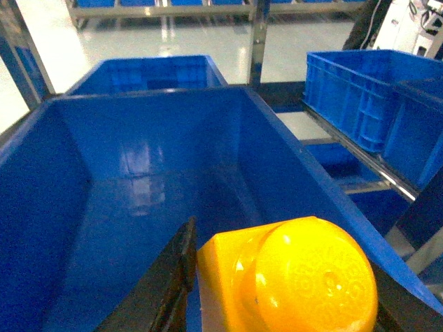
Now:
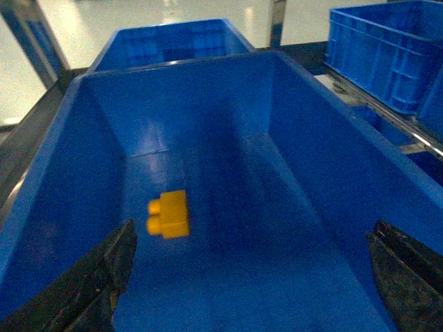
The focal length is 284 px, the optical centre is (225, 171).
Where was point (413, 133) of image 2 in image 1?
[380, 171]
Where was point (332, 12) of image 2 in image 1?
[308, 55]
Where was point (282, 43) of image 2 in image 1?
[262, 81]
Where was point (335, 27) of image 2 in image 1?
[311, 69]
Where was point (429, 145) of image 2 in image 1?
[394, 183]
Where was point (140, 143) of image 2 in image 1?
[109, 167]
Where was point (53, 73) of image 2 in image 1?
[38, 96]
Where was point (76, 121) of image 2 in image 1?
[37, 141]
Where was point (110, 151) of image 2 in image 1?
[76, 173]
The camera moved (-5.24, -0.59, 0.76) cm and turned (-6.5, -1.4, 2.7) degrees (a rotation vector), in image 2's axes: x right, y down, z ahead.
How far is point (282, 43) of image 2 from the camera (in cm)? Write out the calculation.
In image 1: (262, 81)
Lens distortion: small
Corrected for the turn = (262, 81) rotated by (6.5, 1.4, -2.7) degrees = (266, 42)
Shift in x = 266 − 282 = -16 px
Pixels from centre = 266 − 225 = 41 px
Depth = (focal length × move right − pixels from centre × move ahead) / shift = (284 × (-5.24) − 41 × 0.76) / (-16) = (-1488.16 − 31.16) / (-16) = -1519.32 / (-16) = 95.0 cm
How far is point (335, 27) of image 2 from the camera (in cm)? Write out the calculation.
In image 1: (311, 69)
Lens distortion: small
Corrected for the turn = (311, 69) rotated by (6.5, 1.4, -2.7) degrees = (317, 25)
Shift in x = 317 − 335 = -18 px
Pixels from centre = 317 − 225 = 92 px
Depth = (focal length × move right − pixels from centre × move ahead) / shift = (284 × (-5.24) − 92 × 0.76) / (-18) = (-1488.16 − 69.92) / (-18) = -1558.08 / (-18) = 86.6 cm
